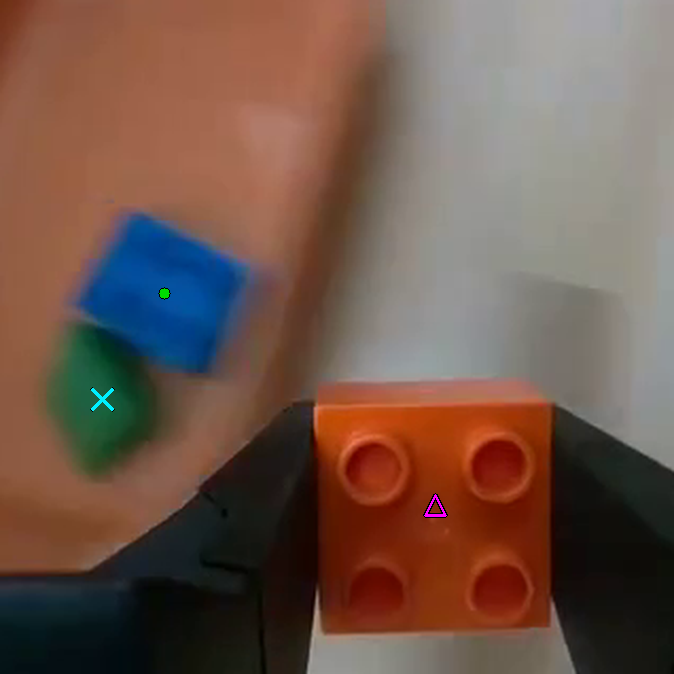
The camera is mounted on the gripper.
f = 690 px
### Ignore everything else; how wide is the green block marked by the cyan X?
2.8 centimeters.

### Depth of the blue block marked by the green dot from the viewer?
18.1 centimeters.

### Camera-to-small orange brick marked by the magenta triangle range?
8.5 centimeters.

